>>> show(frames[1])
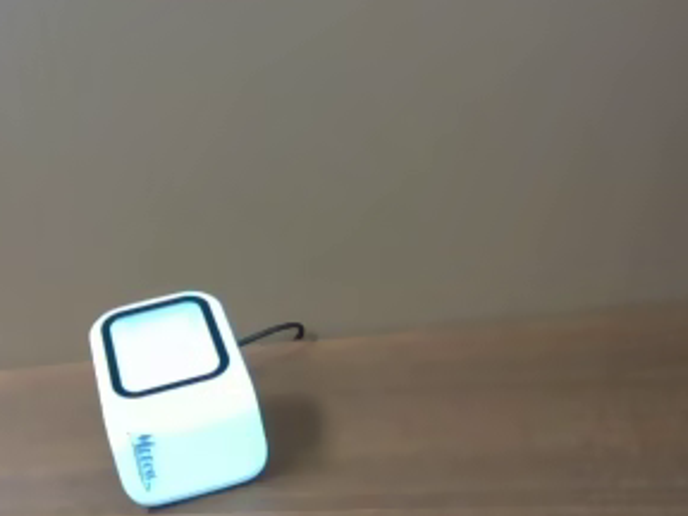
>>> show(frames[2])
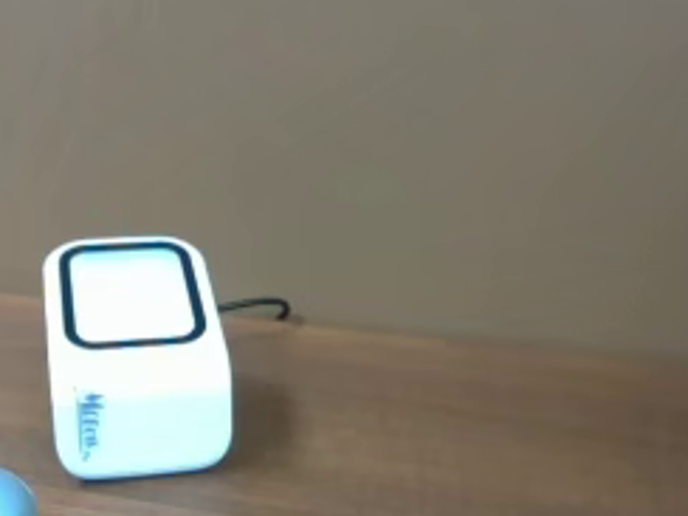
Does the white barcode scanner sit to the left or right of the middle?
Left
